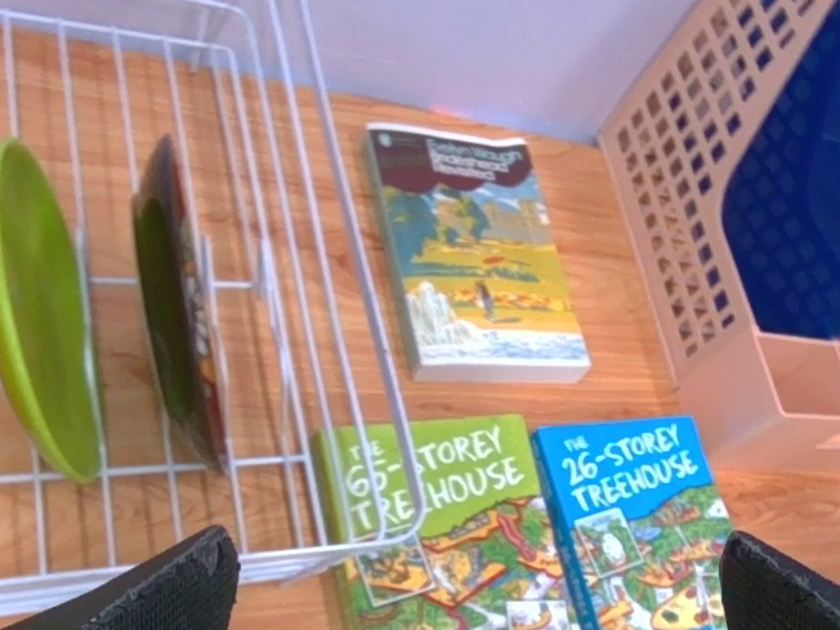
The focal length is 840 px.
With image rows numbered from the top starting at zero, is the row number of the green book located at (459, 617) larger than that of the blue book located at (642, 521)?

yes

Suppose the blue book located at (642, 521) is slid to the left in the camera's view while the gripper stays still. Relative to the gripper, is the blue book located at (642, 521) moving away from it or toward it?

toward it

In the camera image, which one lacks the other on its right side: the blue book located at (642, 521) or the green book located at (459, 617)?

the blue book

If you rotated this photo by 180 degrees, would the blue book located at (642, 521) be the lower of the two, compared with the green book located at (459, 617)?

yes

